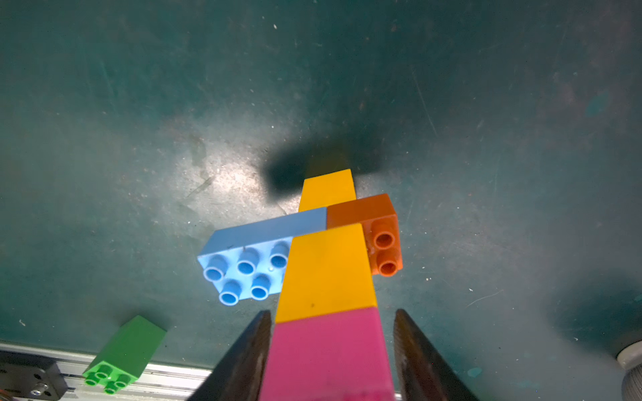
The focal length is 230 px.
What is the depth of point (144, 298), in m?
0.204
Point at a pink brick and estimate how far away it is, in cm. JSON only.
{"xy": [330, 354], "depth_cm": 5.9}
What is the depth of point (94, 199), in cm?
15.8
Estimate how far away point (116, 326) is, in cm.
22.0
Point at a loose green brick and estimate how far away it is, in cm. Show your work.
Location: (124, 350)
Edge pixels: (107, 343), (143, 370)
Apparent span = √((143 - 107)² + (370 - 343)²) = 45 px
Real span ≈ 4.0 cm
Distance = focal length · real span / apparent span = 230 · 4.0 / 45 = 20.4 cm
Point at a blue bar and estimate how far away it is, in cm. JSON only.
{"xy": [249, 264], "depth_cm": 10.9}
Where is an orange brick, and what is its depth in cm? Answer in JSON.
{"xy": [375, 225], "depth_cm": 9.9}
